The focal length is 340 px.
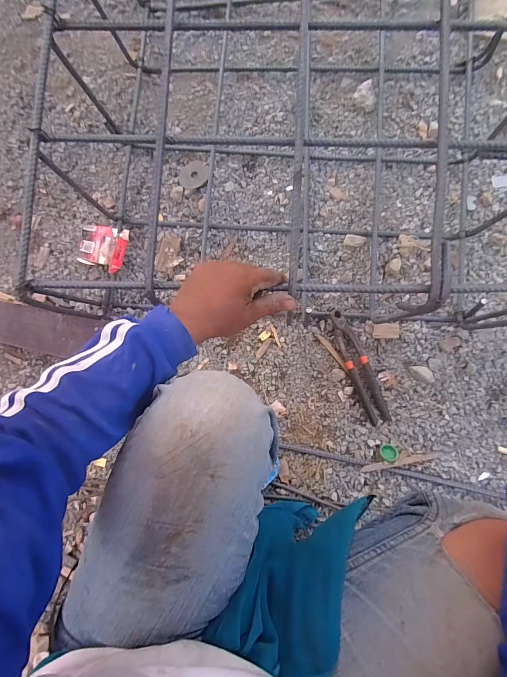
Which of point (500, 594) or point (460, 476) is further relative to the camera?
point (460, 476)

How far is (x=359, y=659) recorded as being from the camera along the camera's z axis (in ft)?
1.033

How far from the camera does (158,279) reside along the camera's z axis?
69.2cm

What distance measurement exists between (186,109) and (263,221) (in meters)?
0.304

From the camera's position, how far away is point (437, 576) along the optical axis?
0.312 meters

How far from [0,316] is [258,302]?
607 millimetres

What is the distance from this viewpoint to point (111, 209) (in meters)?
0.710

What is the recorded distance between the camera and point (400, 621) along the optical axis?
0.310 m

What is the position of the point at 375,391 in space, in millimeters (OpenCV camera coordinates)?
(226, 98, 633)

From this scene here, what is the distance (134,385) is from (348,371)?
0.437 metres

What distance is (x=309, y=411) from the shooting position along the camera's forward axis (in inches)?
25.62

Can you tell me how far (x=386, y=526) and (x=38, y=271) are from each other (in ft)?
2.539

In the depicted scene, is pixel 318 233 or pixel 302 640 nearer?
pixel 302 640

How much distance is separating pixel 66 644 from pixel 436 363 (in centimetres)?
66.5

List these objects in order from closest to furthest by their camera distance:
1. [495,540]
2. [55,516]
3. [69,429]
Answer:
[55,516]
[69,429]
[495,540]

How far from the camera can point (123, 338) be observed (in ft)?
1.077

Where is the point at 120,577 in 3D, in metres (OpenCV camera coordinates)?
(-0.115, 0.205, 0.294)

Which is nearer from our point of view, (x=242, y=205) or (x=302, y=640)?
(x=302, y=640)

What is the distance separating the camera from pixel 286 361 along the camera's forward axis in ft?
2.172

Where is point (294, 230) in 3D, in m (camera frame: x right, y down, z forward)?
(0.046, -0.123, 0.391)

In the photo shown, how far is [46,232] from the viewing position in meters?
0.732

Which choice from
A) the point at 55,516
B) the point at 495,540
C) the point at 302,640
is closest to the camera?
the point at 55,516

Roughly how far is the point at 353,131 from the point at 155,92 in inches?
16.89
